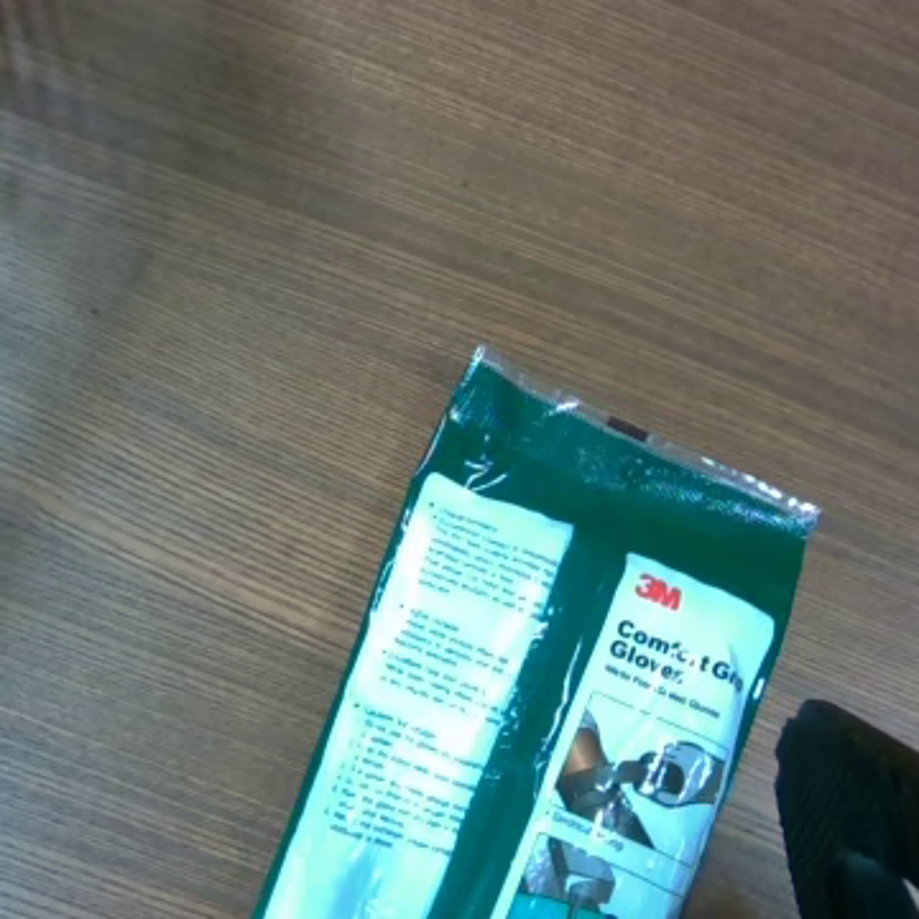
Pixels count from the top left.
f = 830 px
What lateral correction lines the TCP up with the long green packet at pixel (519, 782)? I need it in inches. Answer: right 2.1 in
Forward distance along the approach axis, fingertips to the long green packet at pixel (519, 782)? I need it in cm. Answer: ~11.8 cm
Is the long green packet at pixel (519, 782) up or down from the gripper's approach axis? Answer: down
